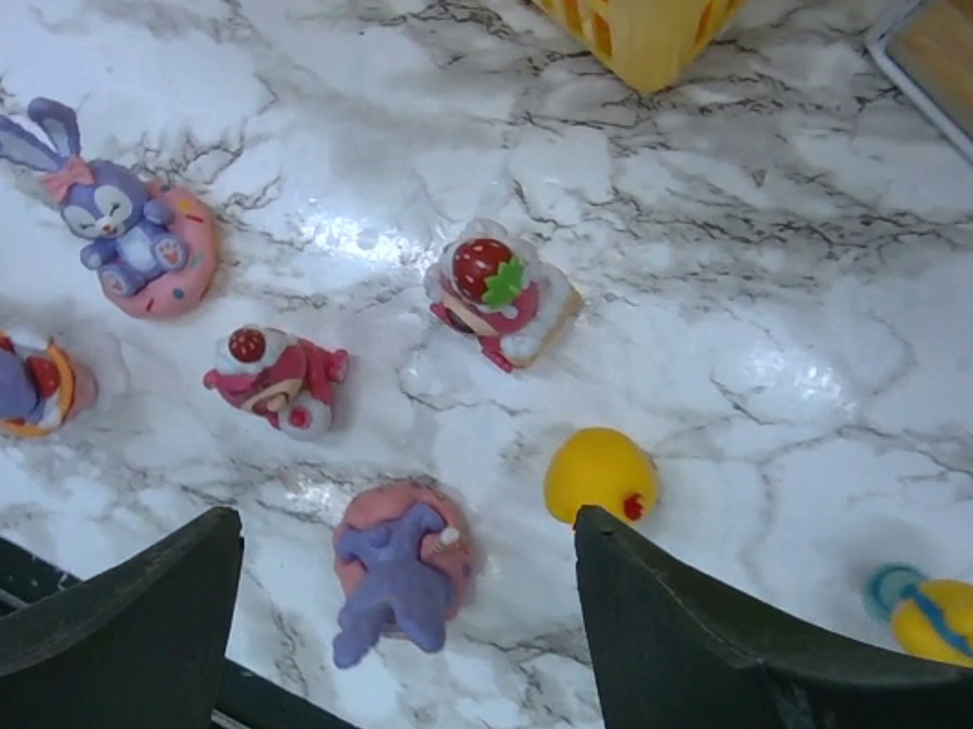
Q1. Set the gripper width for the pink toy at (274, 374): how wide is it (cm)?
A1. 3.3

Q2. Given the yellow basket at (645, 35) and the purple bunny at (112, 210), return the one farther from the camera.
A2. purple bunny

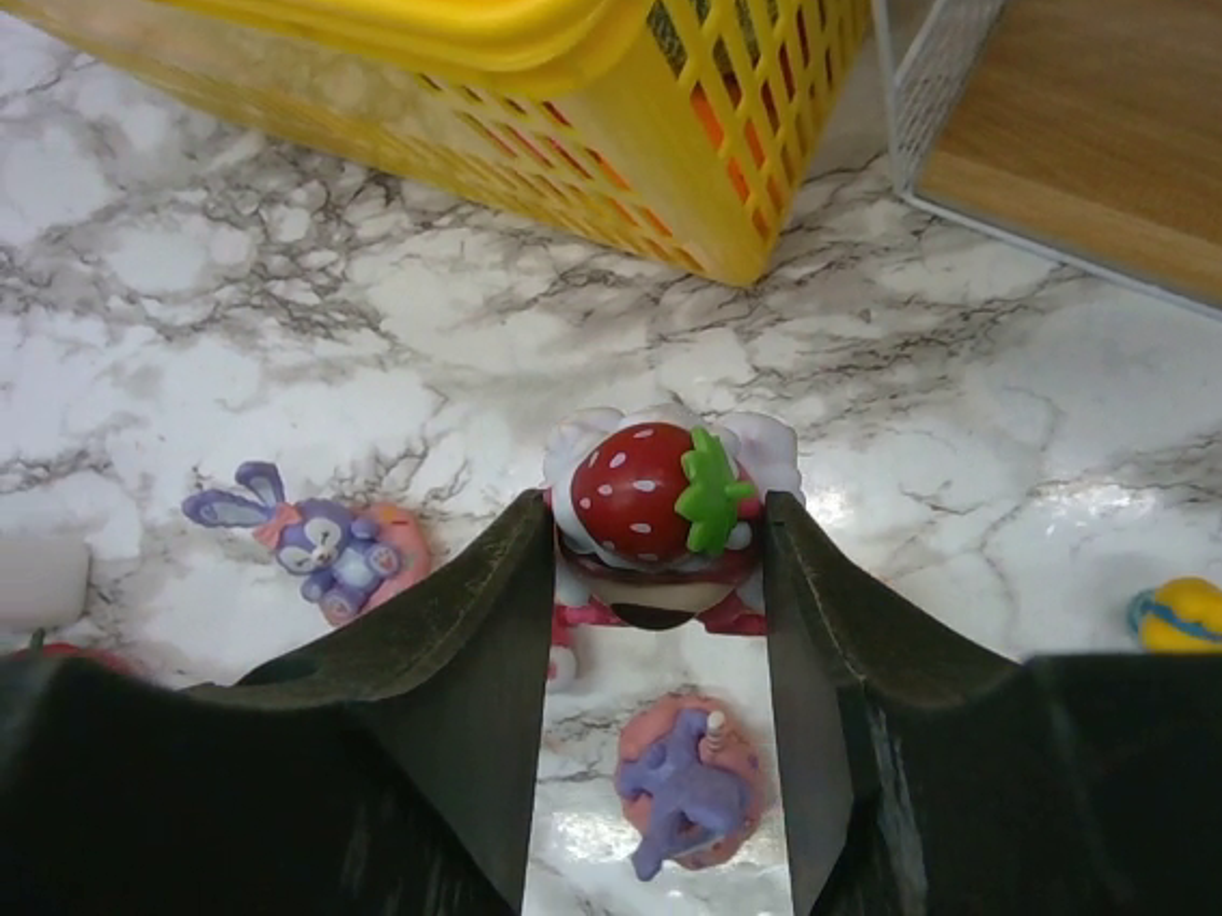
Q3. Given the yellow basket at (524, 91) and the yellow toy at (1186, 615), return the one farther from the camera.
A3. yellow toy

